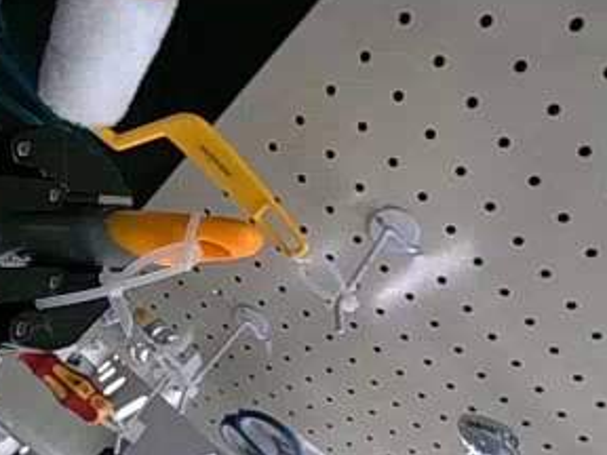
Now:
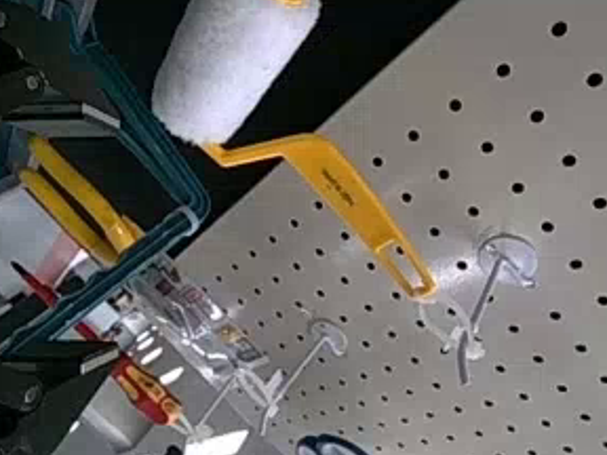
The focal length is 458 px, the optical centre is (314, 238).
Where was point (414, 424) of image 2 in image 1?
[338, 402]
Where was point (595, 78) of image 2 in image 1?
[439, 60]
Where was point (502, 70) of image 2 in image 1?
[364, 56]
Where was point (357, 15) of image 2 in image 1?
[243, 14]
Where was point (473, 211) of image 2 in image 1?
[359, 187]
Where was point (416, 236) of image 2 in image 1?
[313, 214]
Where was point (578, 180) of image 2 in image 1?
[439, 151]
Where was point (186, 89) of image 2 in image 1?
[64, 72]
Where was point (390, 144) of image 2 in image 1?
[282, 130]
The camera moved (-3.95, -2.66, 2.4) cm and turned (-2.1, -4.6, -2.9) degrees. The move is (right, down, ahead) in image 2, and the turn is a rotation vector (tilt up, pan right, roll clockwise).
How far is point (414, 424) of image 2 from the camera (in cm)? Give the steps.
In image 1: (338, 402)
Lens distortion: small
Corrected for the turn = (338, 402) rotated by (2.1, 4.6, 2.9) degrees = (367, 386)
Shift in x = 367 − 414 = -47 px
Pixels from centre = 367 − 314 = 53 px
Depth = (focal length × move right − pixels from centre × move ahead) / shift = (458 × (-3.95) − 53 × 2.4) / (-47) = (-1809.1 − 127.2) / (-47) = -1936.3 / (-47) = 41.2 cm
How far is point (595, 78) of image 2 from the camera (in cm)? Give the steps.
In image 1: (439, 60)
Lens distortion: small
Corrected for the turn = (439, 60) rotated by (2.1, 4.6, 2.9) degrees = (491, 43)
Shift in x = 491 − 595 = -104 px
Pixels from centre = 491 − 314 = 177 px
Depth = (focal length × move right − pixels from centre × move ahead) / shift = (458 × (-3.95) − 177 × 2.4) / (-104) = (-1809.1 − 424.8) / (-104) = -2233.9 / (-104) = 21.5 cm
